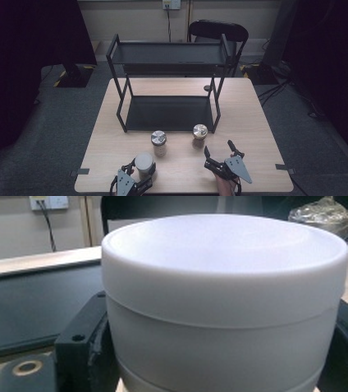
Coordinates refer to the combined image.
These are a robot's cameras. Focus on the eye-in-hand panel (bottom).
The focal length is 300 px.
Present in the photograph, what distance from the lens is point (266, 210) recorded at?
1.763 metres

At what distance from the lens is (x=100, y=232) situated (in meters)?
1.768

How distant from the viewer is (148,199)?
3.939 ft

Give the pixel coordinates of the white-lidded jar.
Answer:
[224, 294]

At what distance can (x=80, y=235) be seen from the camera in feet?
5.636

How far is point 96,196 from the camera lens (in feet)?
5.593
